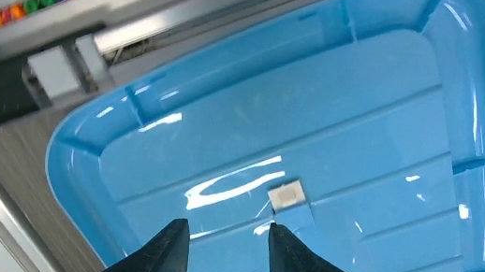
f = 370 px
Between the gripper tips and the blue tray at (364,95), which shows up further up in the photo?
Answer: the blue tray at (364,95)
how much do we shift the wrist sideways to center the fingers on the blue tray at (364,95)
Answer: 2.8 inches right
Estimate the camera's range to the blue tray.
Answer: 7.5 inches
